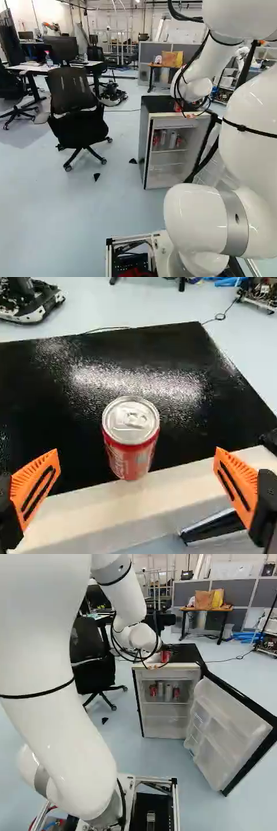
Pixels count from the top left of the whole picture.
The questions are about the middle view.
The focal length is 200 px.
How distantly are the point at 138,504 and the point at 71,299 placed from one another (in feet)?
8.46

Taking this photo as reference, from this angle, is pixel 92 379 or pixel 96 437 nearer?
pixel 96 437

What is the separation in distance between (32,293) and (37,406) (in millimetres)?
2155

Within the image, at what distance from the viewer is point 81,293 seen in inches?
91.49

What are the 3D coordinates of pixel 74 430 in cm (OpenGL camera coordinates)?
(-9.6, -2.2, -29.6)

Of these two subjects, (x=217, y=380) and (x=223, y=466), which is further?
(x=217, y=380)

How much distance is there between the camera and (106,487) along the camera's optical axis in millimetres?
249

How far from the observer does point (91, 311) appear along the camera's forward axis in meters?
2.08

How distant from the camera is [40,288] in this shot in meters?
2.01

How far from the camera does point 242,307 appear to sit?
232.1 cm

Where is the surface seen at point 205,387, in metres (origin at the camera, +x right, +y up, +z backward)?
(0.122, 0.051, -0.357)

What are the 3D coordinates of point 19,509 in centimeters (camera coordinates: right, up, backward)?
(-7.4, -5.8, -12.2)

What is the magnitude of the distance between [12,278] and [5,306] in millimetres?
266

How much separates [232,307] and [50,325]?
6.807ft

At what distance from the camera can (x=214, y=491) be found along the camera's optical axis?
25.1 cm

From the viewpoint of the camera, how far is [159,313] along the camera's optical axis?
214.8 cm

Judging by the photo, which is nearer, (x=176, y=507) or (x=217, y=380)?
(x=176, y=507)

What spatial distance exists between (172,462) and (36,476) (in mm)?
179

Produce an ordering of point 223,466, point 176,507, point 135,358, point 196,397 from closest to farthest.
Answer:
point 223,466
point 176,507
point 196,397
point 135,358

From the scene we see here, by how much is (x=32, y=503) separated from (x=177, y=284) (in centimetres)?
314.2

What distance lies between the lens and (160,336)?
44.2cm

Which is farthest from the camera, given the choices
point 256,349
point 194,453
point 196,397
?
point 256,349

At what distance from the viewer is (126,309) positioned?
2155 mm
